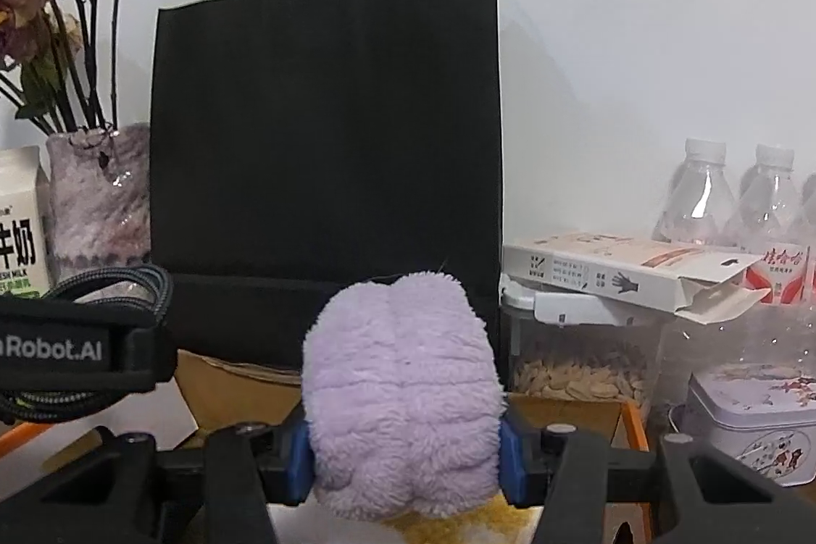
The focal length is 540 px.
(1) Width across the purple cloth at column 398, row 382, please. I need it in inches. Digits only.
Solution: 1.8
